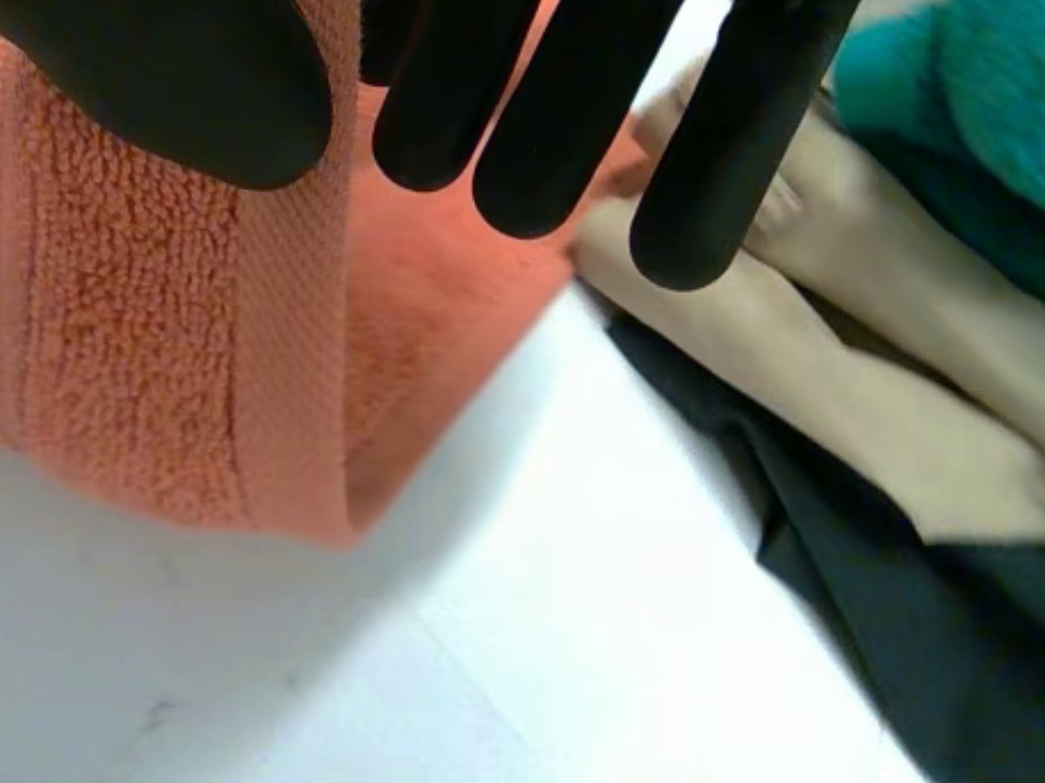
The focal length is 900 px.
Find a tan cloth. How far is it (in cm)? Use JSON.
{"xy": [1030, 453], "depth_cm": 21.9}
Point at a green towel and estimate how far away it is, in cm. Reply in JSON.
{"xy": [1000, 99], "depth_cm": 19.0}
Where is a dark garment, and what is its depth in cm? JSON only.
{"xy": [1009, 681], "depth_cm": 23.1}
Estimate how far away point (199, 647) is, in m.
0.15
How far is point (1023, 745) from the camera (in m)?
0.23
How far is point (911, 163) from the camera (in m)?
0.25
